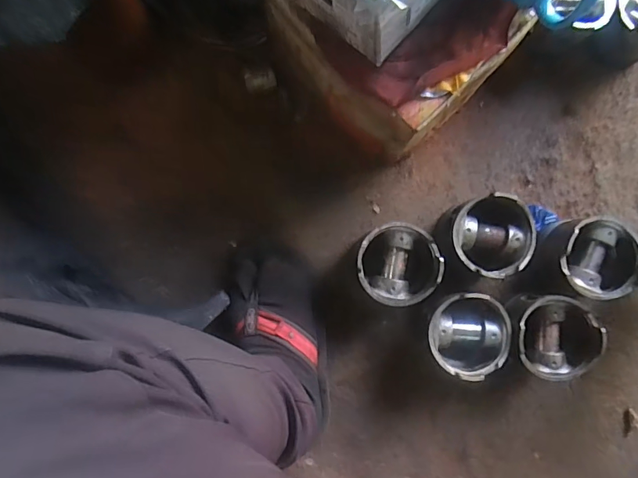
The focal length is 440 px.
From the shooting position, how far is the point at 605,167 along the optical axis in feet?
1.915

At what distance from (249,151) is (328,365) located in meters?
0.294

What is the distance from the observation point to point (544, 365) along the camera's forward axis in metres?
0.504

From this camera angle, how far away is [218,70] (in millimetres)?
563

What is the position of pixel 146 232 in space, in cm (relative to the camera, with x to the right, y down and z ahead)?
(-22.3, -0.9, 56.8)

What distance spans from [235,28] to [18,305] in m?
0.470

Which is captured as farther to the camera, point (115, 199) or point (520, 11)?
point (115, 199)

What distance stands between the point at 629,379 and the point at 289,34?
60.6 cm

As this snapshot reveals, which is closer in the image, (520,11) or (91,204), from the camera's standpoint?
(520,11)

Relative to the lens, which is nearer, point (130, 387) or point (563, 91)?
point (130, 387)

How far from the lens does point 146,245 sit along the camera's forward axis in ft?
1.871

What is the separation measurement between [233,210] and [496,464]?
0.472 metres

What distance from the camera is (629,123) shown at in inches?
23.22

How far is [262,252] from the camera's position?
56.1cm

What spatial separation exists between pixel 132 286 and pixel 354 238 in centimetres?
29.1

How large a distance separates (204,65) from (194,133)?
85 millimetres

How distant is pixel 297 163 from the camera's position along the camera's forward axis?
0.577 meters

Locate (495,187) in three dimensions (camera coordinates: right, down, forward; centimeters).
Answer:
(23.2, -6.8, 57.7)

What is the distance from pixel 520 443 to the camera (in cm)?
56.9

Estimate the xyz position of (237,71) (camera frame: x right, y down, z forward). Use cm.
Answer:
(-10.6, -21.6, 56.6)

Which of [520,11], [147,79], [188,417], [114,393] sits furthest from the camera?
[147,79]

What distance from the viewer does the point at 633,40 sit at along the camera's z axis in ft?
1.887

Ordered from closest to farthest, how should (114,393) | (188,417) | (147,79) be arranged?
(114,393) → (188,417) → (147,79)
